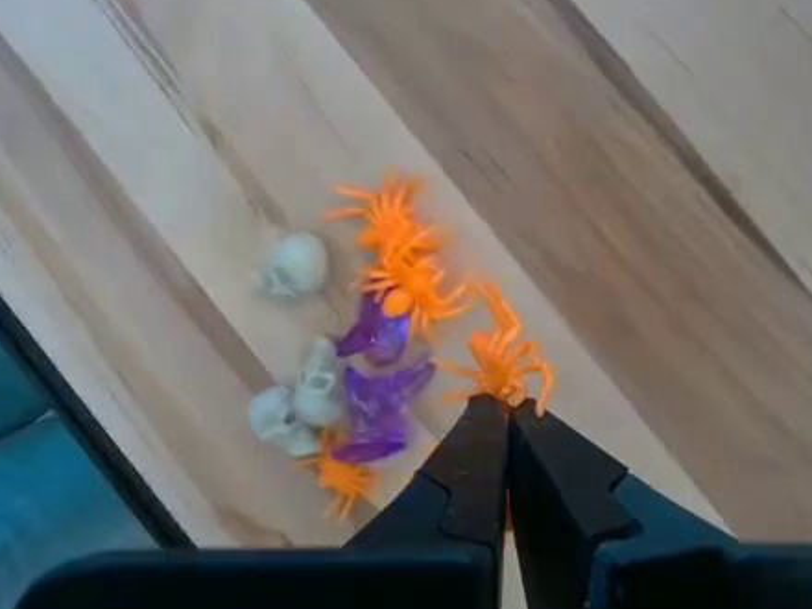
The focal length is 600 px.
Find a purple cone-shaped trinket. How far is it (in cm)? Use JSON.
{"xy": [379, 334], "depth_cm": 15.2}
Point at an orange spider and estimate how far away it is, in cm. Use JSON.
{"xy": [346, 478], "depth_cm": 18.0}
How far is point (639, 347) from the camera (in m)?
0.132
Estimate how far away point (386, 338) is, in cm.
15.2
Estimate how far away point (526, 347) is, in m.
0.142
